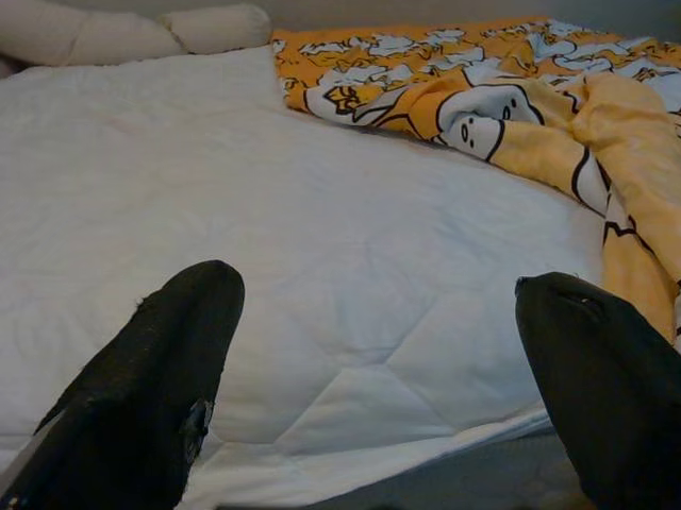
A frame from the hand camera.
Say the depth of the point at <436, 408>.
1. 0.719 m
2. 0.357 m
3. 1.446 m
2
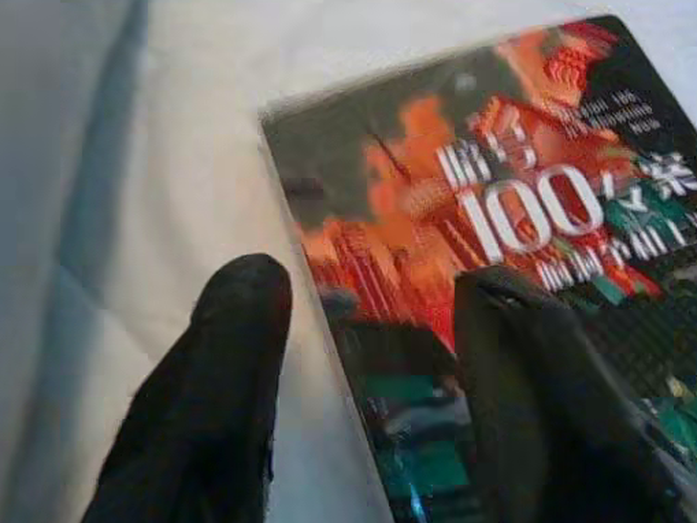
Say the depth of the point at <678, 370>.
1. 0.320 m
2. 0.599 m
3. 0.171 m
3
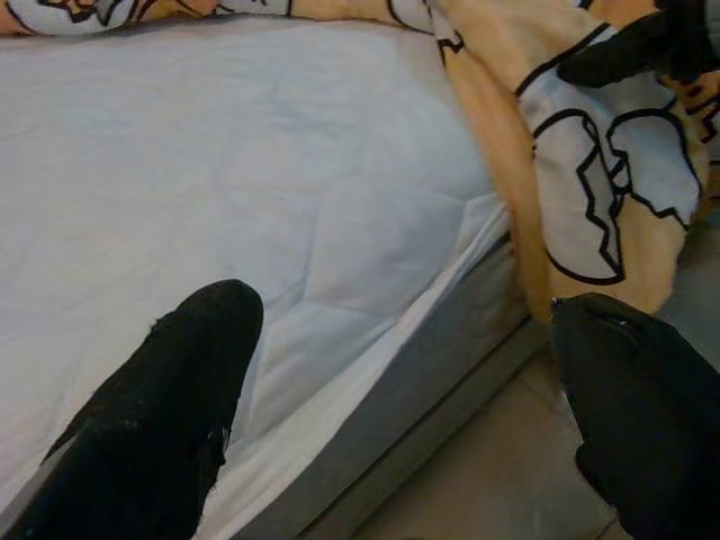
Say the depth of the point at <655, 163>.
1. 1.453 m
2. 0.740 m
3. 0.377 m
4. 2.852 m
3
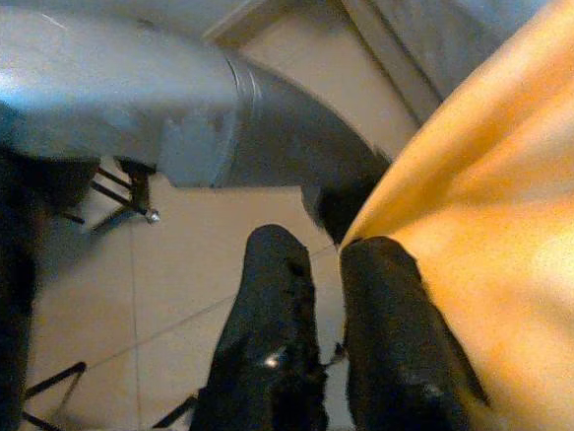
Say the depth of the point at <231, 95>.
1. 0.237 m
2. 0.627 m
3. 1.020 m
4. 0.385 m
1
